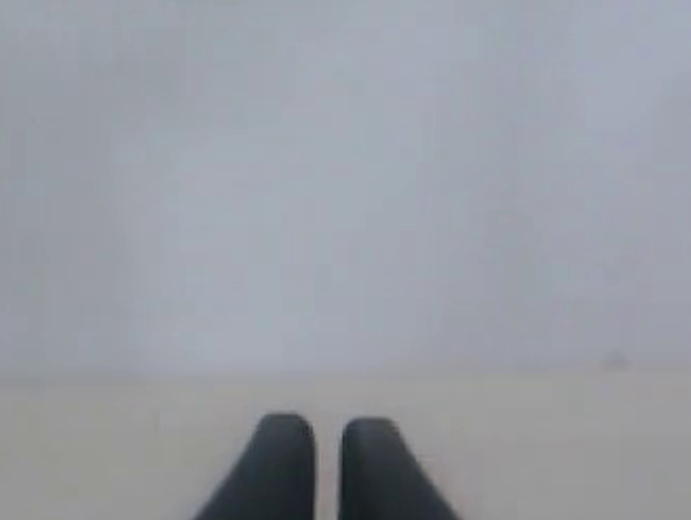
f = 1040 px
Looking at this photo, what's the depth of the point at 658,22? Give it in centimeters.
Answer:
55.2 cm.
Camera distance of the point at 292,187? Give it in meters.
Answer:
0.543 m.
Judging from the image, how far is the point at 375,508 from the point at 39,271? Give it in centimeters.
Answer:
46.4 cm.
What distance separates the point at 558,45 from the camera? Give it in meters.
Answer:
0.545 m.
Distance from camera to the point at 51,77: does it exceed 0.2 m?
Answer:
Yes.
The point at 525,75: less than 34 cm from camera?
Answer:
No.
